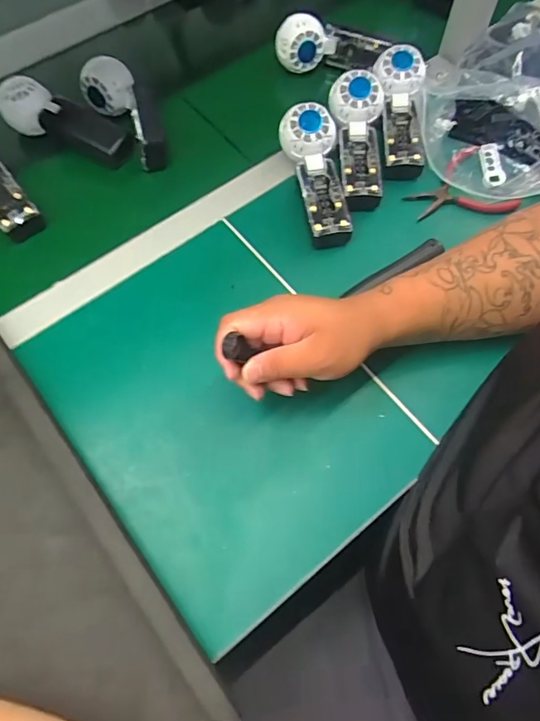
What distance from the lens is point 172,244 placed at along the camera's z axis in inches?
21.09

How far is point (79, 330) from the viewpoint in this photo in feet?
1.568

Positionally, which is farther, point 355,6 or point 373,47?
point 355,6

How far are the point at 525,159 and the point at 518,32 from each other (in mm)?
203

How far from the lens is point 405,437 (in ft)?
1.454

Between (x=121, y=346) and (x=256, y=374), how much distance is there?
16.9cm

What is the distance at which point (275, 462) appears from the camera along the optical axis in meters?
0.436

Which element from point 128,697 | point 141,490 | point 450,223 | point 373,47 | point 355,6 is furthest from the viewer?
point 355,6

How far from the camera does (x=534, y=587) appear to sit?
232 millimetres

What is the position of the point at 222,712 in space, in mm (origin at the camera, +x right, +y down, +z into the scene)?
(-34, 253, 340)

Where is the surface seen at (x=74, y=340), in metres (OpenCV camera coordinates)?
(-0.196, -0.020, 0.475)

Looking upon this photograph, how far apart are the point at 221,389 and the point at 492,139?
1.528 ft

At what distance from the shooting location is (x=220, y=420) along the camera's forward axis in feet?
1.492

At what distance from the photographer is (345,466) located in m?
0.434

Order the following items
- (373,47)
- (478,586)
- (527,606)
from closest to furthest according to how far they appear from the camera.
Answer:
(527,606), (478,586), (373,47)

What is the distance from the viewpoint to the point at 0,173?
21.22 inches

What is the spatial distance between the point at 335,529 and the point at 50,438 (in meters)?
0.269

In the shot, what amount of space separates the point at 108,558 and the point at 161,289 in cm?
26.2

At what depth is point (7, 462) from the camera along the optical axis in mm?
424

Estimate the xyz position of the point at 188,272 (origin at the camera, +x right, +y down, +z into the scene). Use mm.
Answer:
(-89, -96, 513)

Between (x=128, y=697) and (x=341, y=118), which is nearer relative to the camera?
(x=128, y=697)

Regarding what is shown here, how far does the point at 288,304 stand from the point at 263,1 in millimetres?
774

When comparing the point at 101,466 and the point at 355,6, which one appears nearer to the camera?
the point at 101,466
